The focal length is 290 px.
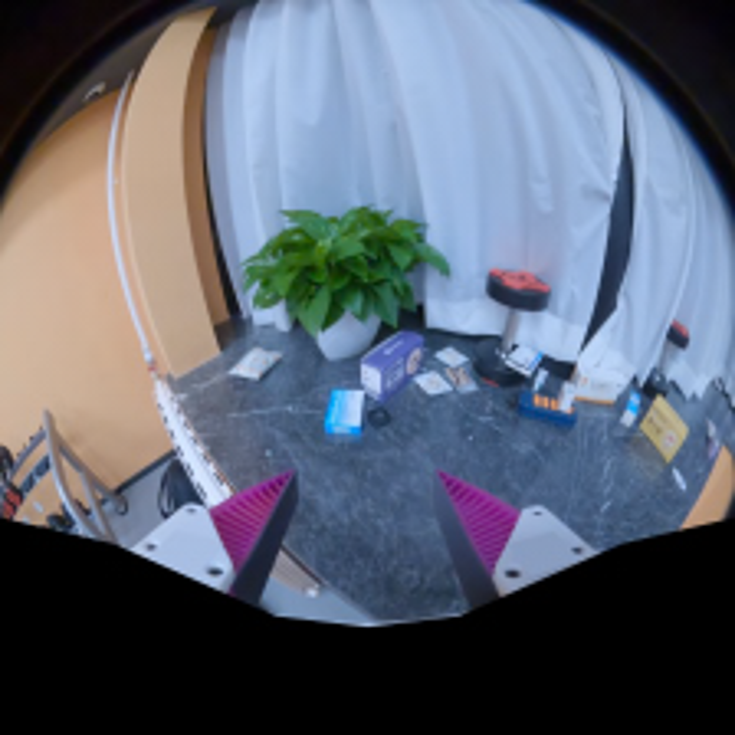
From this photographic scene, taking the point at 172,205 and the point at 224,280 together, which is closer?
the point at 172,205

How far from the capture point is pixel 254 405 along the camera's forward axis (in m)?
0.663

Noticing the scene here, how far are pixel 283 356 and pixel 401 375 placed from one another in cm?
36.5

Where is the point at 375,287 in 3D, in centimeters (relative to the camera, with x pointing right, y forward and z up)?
(1.6, 57.8, 16.3)

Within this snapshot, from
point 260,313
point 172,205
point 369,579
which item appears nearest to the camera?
point 369,579

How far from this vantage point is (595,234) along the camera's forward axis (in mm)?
438

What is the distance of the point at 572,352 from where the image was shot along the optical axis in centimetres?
63.0

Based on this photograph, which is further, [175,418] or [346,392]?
[175,418]

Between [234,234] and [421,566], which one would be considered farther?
[234,234]

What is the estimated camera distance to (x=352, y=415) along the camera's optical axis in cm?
59.7

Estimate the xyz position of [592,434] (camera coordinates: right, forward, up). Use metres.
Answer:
(0.550, 0.524, -0.168)

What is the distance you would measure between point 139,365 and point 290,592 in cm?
128.0

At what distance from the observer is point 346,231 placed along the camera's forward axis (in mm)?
598

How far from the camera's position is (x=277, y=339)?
0.903 meters

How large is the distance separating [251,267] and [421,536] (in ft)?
2.308

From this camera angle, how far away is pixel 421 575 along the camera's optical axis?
34.5 cm

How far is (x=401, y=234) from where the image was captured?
23.05 inches

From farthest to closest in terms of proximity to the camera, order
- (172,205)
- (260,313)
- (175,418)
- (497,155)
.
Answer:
1. (260,313)
2. (175,418)
3. (172,205)
4. (497,155)

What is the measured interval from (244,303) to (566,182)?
1069mm

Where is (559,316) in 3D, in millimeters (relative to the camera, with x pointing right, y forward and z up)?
(502, 623, 131)

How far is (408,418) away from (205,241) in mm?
908

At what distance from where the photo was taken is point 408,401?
0.661 meters

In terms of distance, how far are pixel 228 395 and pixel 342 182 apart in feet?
2.249
